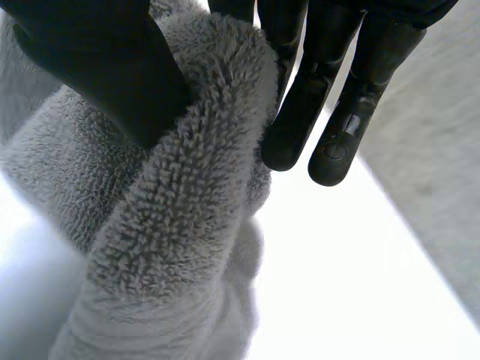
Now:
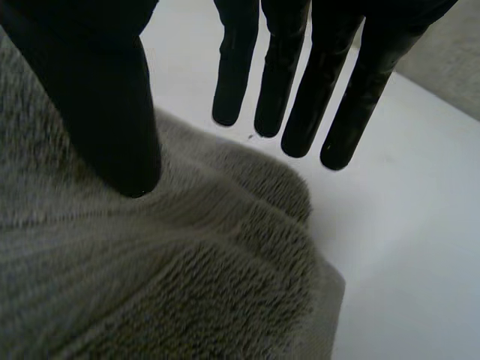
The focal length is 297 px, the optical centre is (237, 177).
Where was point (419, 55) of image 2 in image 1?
[363, 142]
